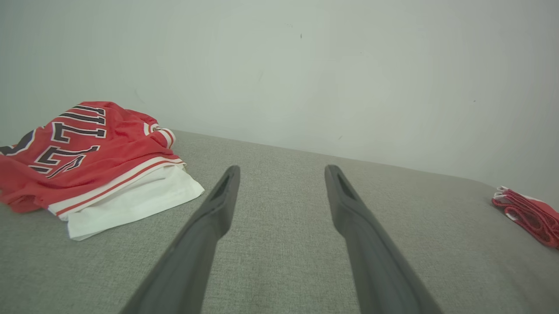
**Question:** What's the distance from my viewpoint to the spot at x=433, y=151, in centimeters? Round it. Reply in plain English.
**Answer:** From the viewpoint of this photo, the spot at x=433, y=151 is 69 cm away.

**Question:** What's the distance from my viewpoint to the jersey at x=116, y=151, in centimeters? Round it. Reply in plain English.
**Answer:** From the viewpoint of this photo, the jersey at x=116, y=151 is 26 cm away.

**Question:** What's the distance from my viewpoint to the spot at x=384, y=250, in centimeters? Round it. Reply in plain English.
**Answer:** From the viewpoint of this photo, the spot at x=384, y=250 is 6 cm away.

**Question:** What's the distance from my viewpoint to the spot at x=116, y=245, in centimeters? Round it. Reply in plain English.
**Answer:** From the viewpoint of this photo, the spot at x=116, y=245 is 20 cm away.

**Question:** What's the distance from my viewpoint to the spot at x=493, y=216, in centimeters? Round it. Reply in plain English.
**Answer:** From the viewpoint of this photo, the spot at x=493, y=216 is 39 cm away.

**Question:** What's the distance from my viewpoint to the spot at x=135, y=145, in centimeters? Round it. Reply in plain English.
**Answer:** From the viewpoint of this photo, the spot at x=135, y=145 is 27 cm away.

